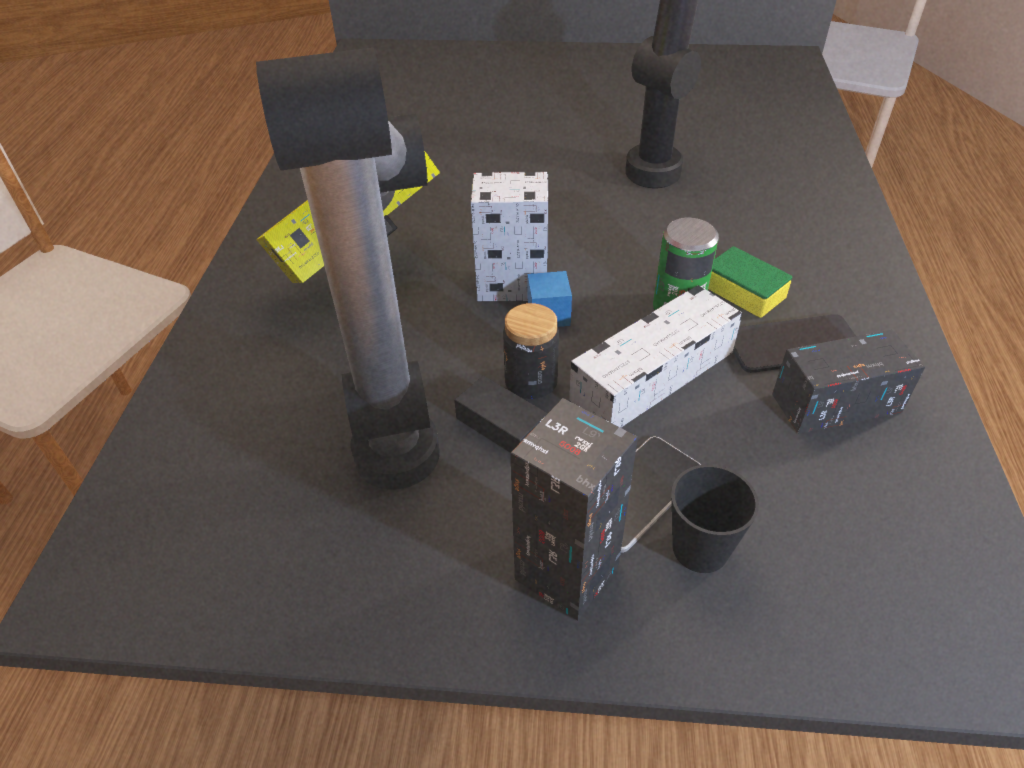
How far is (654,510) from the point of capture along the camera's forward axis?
0.80m

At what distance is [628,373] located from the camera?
850 mm

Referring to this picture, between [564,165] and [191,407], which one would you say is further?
[564,165]

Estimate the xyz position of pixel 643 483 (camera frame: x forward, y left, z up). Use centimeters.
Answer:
(81.9, -13.8, -10.5)

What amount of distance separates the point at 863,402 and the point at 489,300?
47.5 centimetres

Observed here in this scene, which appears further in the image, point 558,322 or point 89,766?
point 89,766

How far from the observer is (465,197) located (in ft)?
4.00

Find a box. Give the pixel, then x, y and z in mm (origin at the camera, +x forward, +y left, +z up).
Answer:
(846,380), at (825, -355, 4)

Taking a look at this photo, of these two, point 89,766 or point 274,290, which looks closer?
point 274,290

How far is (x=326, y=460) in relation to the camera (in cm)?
85.9

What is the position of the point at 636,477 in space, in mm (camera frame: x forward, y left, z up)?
(824, -132, -99)

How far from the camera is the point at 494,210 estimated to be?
3.079 feet

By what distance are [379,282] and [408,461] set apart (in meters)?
0.24

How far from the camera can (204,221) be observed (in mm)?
2593

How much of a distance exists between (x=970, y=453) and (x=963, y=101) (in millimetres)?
2816

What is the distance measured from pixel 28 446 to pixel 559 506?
5.920 ft

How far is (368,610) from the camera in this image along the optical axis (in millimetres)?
733

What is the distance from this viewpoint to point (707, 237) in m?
0.93
